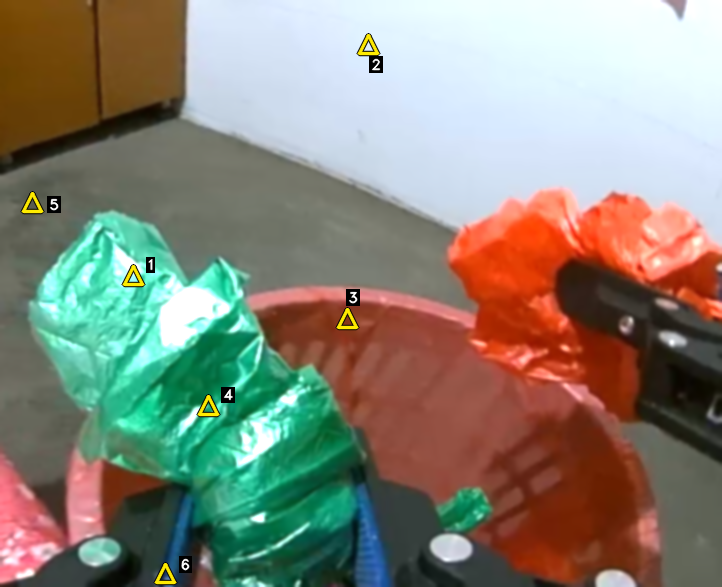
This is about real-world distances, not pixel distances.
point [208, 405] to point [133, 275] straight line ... 2.8 cm.
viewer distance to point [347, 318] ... 34.3 cm.
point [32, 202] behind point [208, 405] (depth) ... 123.2 cm.
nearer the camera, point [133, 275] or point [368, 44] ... Point [133, 275].
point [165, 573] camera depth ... 7.0 cm.
